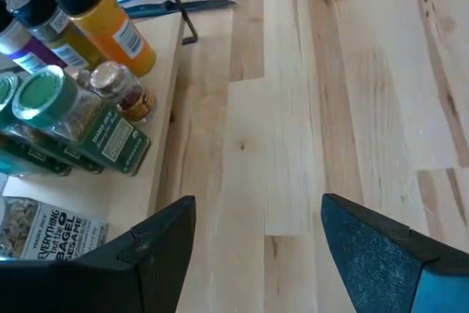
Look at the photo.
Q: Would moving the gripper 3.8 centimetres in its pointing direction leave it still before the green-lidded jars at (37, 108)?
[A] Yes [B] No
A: A
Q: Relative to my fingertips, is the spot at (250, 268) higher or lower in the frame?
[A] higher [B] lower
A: B
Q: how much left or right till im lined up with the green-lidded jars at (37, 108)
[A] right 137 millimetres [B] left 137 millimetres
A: B
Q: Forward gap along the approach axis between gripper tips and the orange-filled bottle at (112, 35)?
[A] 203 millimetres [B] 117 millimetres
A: A
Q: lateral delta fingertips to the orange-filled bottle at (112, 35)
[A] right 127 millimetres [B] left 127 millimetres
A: B
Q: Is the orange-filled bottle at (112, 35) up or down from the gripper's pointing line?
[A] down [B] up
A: B
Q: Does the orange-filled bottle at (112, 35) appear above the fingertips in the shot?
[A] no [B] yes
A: B
